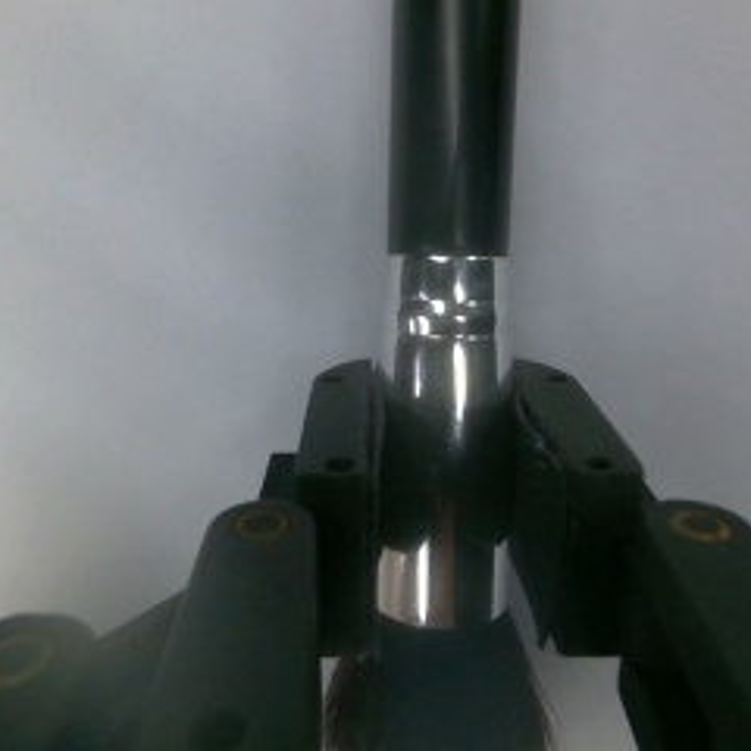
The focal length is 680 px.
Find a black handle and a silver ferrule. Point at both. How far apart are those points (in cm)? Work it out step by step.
Black handle: pixel (455, 35), depth ≈ 7.1 cm
Silver ferrule: pixel (445, 464), depth ≈ 7.8 cm
Offset in the image plane ≈ 4.6 cm
Depth offset = 7.8 - 7.1 = 0.7 cm
Straight-line distance = sqrt(offset in the image plane^2 + depth offset^2) = sqrt(4.6^2 + 0.7^2) = 4.7 cm
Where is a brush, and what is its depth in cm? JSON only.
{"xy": [436, 689], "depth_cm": 7.7}
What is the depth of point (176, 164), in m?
0.106
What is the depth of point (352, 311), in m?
0.109
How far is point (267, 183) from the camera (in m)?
0.106
